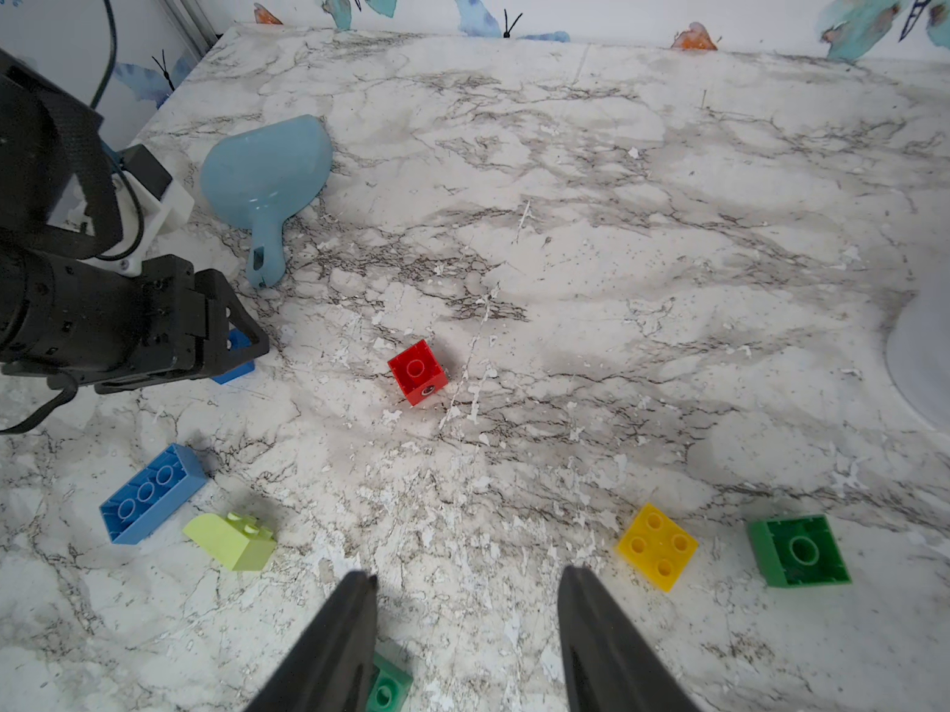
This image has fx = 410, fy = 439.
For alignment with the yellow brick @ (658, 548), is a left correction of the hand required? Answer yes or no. no
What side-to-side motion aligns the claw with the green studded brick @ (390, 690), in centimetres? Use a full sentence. The lateral offset of the green studded brick @ (390, 690) from the gripper fingertips is 3.8 cm to the left.
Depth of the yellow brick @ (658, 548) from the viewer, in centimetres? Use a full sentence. From the lens, the yellow brick @ (658, 548) is about 22.9 cm away.
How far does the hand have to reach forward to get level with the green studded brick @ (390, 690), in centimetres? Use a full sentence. The green studded brick @ (390, 690) lies ahead of the gripper tips, along the gripper axis, by 6.5 cm.
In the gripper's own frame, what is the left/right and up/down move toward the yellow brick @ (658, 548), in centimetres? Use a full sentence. The sideways and vertical offset from the gripper's axis to the yellow brick @ (658, 548) is 11.1 cm to the right and 10.1 cm down.
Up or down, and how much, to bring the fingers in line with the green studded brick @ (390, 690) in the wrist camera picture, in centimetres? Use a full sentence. According to the wrist camera, the green studded brick @ (390, 690) sits relative to the claw's center line at 16.5 cm down.
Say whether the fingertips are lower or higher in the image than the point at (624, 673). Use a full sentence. In the image, the fingertips appear higher than the point at (624, 673).
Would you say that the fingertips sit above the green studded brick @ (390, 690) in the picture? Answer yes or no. Yes.
